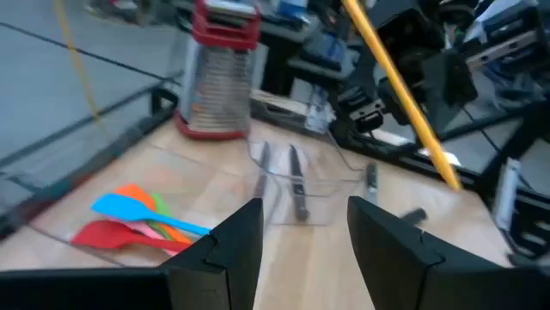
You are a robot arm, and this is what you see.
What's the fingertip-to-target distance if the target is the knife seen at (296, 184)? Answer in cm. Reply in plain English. I estimate 41.4 cm.
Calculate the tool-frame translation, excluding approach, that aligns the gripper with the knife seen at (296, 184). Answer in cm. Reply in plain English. To line the gripper up with the knife seen at (296, 184) in its own frame, it should move 2.5 cm right and 17.0 cm down.
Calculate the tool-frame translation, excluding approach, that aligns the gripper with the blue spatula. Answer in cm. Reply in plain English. 21.8 cm left and 12.4 cm down, then it's aligned.
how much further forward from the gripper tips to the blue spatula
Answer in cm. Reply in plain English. 21.5 cm ahead.
